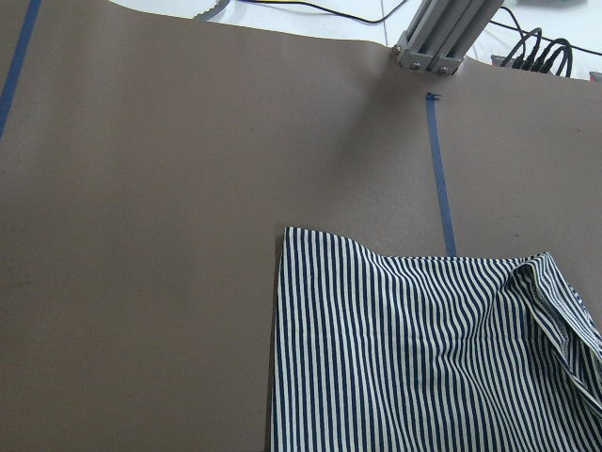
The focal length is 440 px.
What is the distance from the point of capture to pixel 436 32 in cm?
43.2

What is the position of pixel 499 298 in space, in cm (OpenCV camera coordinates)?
(17.5, 6.2, 38.7)

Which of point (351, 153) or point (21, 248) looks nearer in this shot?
point (21, 248)

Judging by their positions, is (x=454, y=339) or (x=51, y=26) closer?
(x=454, y=339)

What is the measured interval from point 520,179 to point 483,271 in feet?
0.394

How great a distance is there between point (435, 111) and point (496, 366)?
0.259 meters

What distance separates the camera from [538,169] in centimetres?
46.2

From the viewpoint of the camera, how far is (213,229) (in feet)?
1.201

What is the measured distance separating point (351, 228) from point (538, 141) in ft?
0.814

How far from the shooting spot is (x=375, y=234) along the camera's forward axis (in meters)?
0.395

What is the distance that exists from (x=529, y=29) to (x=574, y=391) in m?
0.584

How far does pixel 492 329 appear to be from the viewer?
377 millimetres

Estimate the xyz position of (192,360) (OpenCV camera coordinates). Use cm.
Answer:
(-8.1, 9.7, 32.4)

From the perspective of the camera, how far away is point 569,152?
48.1cm

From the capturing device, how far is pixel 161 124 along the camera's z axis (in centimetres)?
39.3

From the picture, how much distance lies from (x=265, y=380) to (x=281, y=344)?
29 millimetres

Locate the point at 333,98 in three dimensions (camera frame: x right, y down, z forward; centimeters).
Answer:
(3.2, -13.2, 44.3)

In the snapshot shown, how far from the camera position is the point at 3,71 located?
38.1cm

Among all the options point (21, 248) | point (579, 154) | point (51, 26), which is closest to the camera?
point (21, 248)

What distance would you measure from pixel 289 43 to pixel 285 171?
0.501 ft

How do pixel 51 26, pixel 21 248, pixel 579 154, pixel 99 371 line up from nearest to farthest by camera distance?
pixel 99 371, pixel 21 248, pixel 51 26, pixel 579 154

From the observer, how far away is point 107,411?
11.84 inches

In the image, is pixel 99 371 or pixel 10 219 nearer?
pixel 99 371
